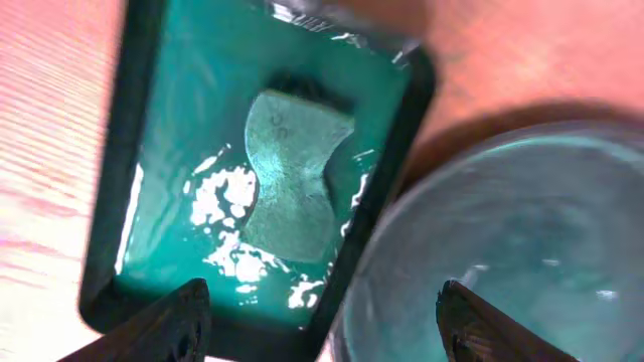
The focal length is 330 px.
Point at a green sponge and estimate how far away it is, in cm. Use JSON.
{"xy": [296, 130], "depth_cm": 21.8}
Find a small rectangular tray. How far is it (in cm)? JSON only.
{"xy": [191, 78], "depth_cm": 23.0}
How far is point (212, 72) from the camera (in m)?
0.23
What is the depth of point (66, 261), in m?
0.27
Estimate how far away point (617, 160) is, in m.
0.27
